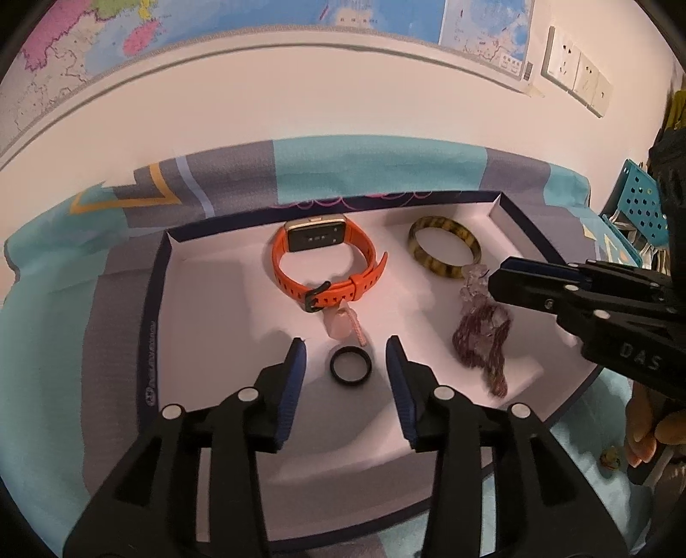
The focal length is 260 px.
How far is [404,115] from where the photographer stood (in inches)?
9.19

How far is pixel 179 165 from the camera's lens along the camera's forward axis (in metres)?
0.191

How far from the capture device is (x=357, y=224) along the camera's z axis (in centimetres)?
19.8

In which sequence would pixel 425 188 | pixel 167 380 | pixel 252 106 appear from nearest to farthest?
pixel 167 380
pixel 252 106
pixel 425 188

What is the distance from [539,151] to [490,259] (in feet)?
0.932

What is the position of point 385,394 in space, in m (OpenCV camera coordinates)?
(0.021, 0.061, 0.127)

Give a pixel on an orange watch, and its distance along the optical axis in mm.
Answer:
(325,266), 178 mm

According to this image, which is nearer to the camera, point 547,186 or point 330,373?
point 330,373

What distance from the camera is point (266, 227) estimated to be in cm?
17.7

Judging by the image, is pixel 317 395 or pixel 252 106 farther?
pixel 252 106

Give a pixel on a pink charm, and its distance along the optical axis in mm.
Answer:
(344, 327), 143 mm

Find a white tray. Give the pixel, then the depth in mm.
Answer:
(206, 327), 137 mm

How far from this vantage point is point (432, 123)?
0.810 ft

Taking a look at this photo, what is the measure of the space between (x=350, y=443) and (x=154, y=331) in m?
0.117

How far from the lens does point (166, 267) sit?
14.4cm

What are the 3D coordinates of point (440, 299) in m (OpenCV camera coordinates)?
(0.064, 0.015, 0.169)

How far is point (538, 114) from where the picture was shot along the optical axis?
25.1cm

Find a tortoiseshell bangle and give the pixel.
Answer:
[443, 249]

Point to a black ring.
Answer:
(350,367)

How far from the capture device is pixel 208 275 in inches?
6.29

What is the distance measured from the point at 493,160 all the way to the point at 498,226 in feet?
0.382

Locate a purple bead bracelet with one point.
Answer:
(482, 341)
